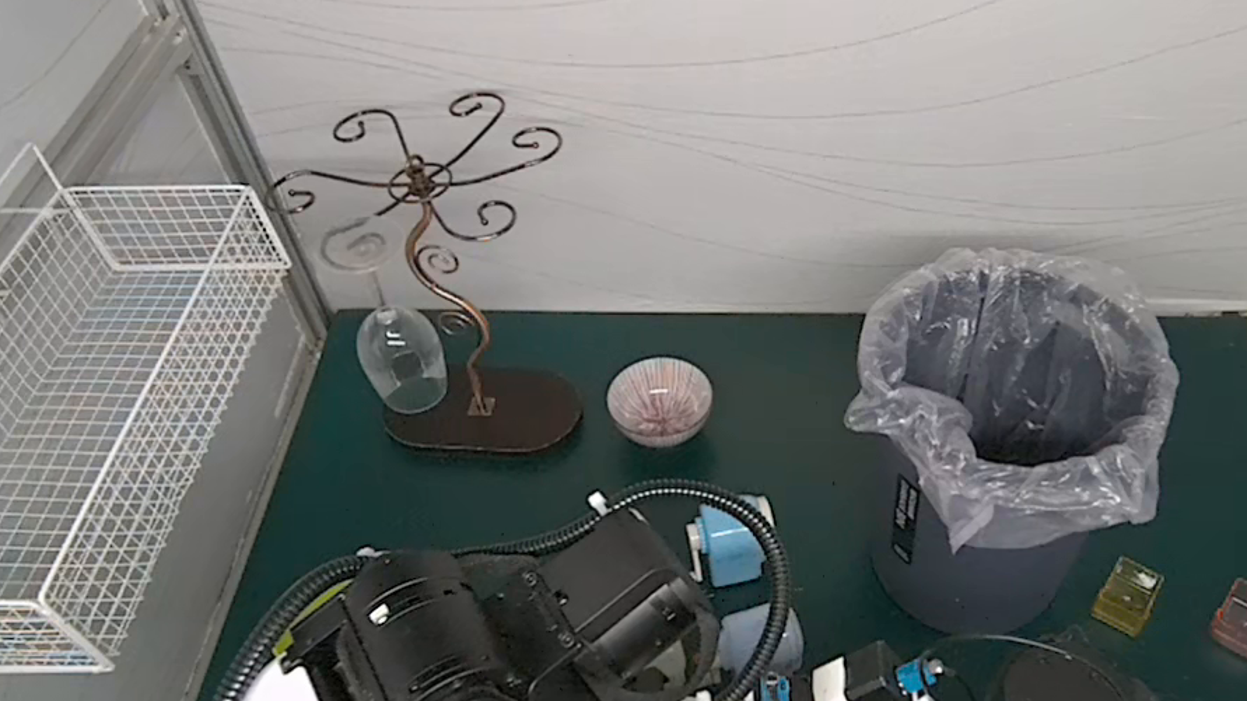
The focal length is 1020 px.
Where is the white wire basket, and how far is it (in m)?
(3, 479), 0.698 m
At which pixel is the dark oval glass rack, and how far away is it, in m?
(532, 413), 1.133 m
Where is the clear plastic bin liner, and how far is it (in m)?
(1019, 391), 0.973 m
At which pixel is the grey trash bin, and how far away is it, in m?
(1006, 589), 0.984 m
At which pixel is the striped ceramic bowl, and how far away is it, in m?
(658, 400), 1.135 m
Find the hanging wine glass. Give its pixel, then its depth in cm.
(400, 357), 91.4 cm
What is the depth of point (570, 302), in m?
1.236
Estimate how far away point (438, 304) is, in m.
1.005
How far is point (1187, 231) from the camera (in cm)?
117.5
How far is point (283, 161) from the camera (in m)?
1.077
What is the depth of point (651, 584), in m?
0.451
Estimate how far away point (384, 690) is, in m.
0.391
